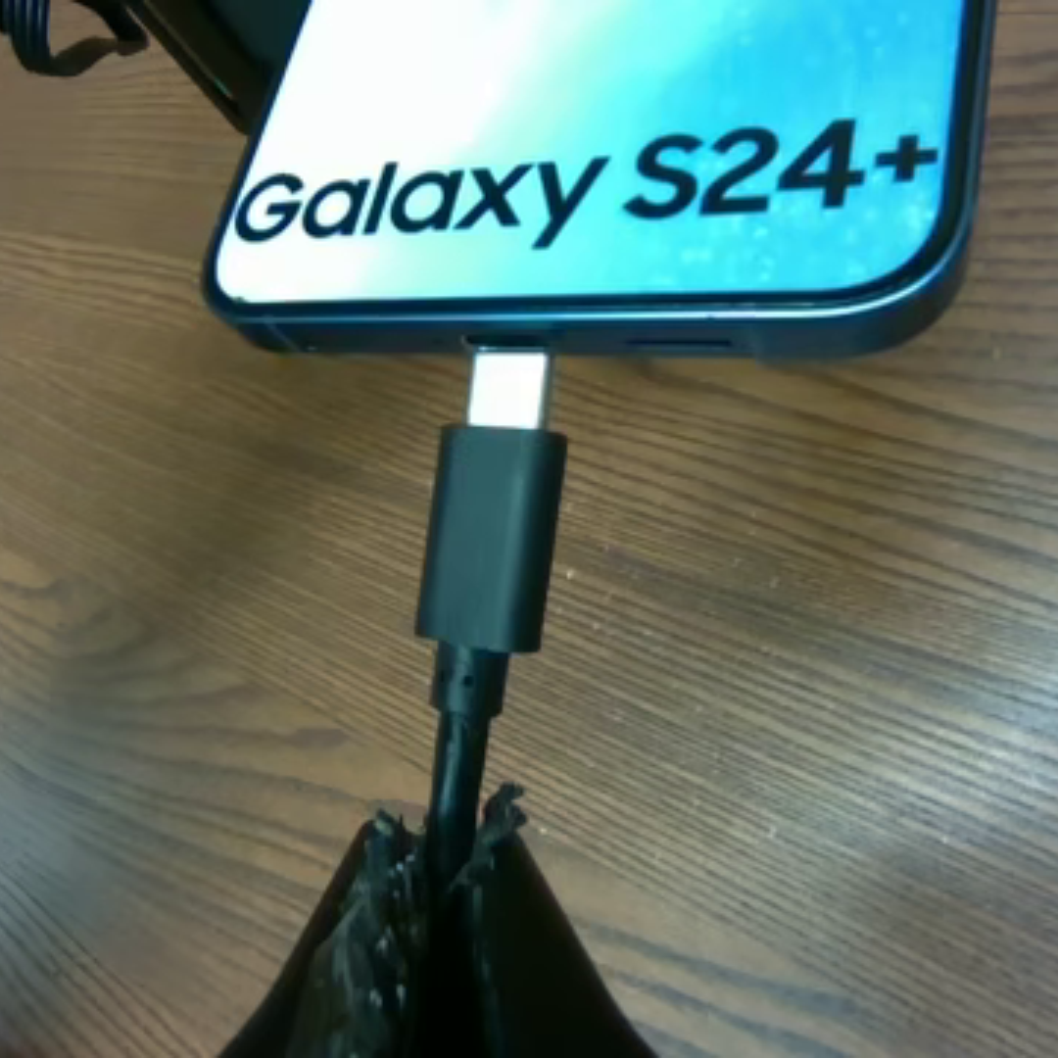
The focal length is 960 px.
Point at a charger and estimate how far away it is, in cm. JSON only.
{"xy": [495, 545], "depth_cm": 8.9}
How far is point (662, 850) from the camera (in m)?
0.273
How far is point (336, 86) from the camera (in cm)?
10.6
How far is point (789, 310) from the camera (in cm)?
7.5
